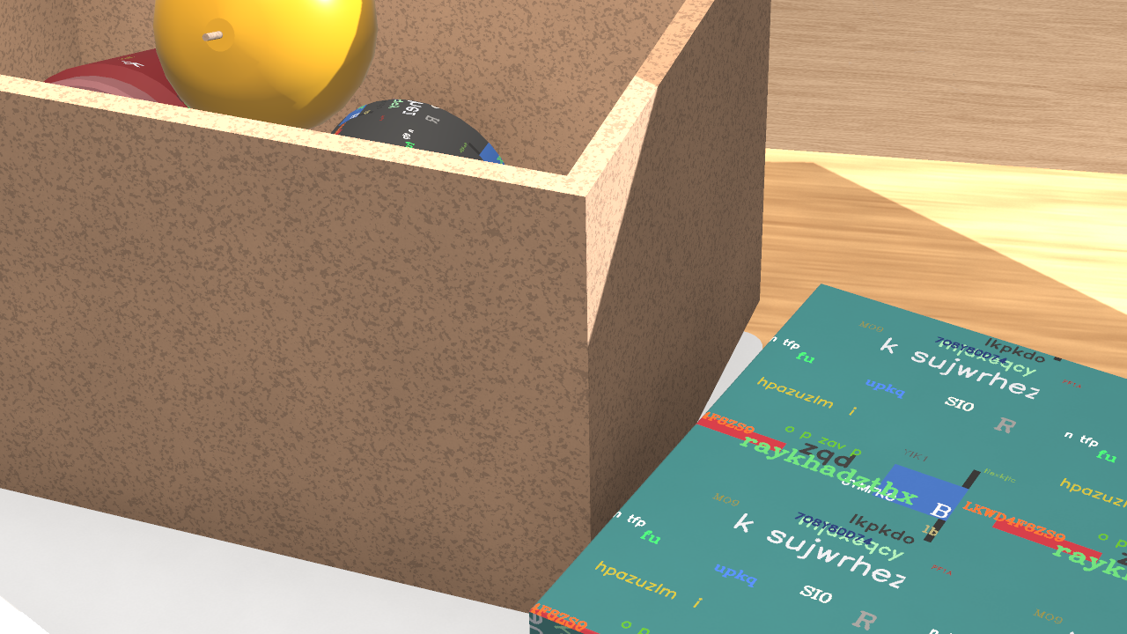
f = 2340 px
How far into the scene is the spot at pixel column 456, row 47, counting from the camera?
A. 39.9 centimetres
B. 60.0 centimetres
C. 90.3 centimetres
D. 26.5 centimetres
C

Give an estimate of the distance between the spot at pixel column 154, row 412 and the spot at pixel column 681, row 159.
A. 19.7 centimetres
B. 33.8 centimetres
A

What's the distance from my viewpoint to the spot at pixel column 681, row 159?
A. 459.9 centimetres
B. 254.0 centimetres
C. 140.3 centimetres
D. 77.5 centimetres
D

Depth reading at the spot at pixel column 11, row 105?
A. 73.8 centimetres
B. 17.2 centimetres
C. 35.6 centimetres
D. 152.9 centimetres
A

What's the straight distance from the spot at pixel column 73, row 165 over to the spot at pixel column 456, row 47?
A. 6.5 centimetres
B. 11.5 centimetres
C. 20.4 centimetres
C

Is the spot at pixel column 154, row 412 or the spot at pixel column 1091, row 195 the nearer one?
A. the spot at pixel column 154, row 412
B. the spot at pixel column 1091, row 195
A

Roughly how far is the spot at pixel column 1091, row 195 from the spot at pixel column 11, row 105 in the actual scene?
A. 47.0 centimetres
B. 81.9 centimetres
A

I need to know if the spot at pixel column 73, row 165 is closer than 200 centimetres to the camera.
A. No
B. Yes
B

